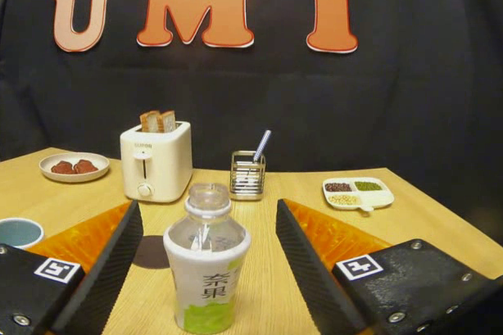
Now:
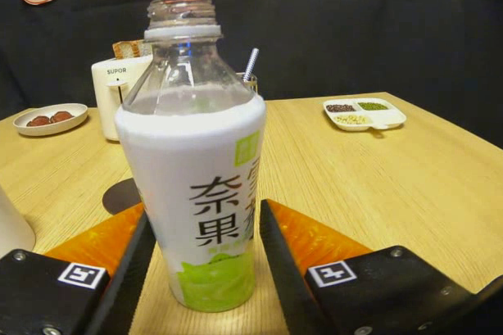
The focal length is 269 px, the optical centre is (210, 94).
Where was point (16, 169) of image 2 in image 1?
[43, 211]
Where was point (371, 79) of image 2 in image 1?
[373, 158]
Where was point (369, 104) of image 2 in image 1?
[364, 183]
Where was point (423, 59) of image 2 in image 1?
[427, 134]
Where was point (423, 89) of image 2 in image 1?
[423, 162]
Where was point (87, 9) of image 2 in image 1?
[117, 67]
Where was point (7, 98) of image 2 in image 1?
[30, 132]
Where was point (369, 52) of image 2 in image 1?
[375, 129]
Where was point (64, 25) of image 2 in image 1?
[93, 78]
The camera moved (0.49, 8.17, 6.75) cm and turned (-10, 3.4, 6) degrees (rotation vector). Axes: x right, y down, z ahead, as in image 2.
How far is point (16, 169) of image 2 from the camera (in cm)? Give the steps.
In image 1: (43, 211)
Lens distortion: too large to triangulate
Depth by eye ≈ 35.5 cm
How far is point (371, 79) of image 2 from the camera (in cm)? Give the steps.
In image 1: (373, 158)
Lens distortion: too large to triangulate
Depth by eye ≈ 65.4 cm
